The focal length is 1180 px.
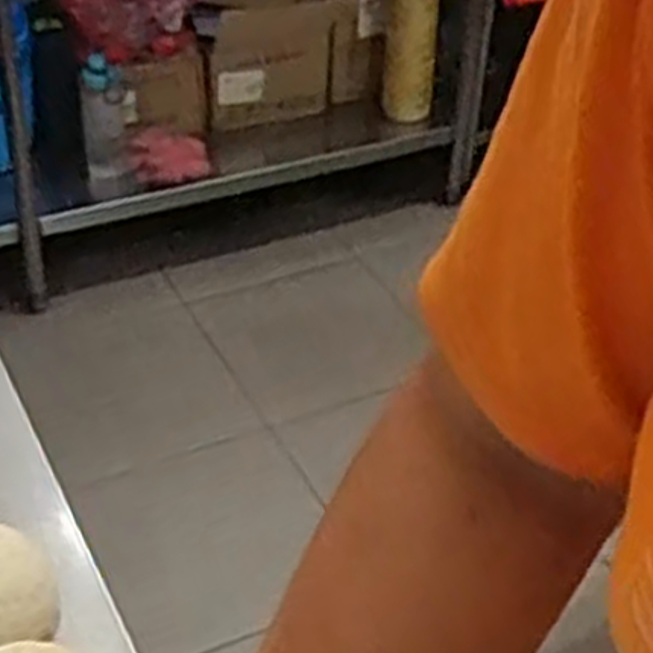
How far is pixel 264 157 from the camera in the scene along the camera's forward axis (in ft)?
7.746

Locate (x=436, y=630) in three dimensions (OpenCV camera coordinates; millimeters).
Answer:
(43, 118, 459)

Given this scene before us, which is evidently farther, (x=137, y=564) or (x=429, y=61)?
(x=429, y=61)

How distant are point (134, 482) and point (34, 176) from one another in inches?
23.68

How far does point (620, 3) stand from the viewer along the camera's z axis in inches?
11.58

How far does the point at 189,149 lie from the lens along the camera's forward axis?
2.277 metres

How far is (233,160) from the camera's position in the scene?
91.92 inches

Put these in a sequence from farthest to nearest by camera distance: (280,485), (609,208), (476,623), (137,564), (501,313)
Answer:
(280,485) > (137,564) > (476,623) > (501,313) > (609,208)

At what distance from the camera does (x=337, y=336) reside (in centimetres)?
222.4

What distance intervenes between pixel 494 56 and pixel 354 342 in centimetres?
65.1

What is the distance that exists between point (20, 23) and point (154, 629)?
43.17 inches

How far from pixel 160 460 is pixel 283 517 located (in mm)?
242

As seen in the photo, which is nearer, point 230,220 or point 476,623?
point 476,623

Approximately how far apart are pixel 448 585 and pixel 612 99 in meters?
0.222

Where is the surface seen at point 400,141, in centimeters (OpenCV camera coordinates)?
(14.9, -37.5, 242.0)

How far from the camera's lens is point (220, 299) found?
2281 mm

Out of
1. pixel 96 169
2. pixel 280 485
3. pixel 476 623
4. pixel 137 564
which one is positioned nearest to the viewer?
pixel 476 623

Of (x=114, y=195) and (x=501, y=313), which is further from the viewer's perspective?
(x=114, y=195)

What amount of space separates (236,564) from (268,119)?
3.225 feet

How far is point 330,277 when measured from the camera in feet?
7.779

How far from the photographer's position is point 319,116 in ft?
7.856

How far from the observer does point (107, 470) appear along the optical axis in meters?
1.911

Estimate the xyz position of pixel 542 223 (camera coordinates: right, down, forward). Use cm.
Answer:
(6.9, -3.3, 38.0)
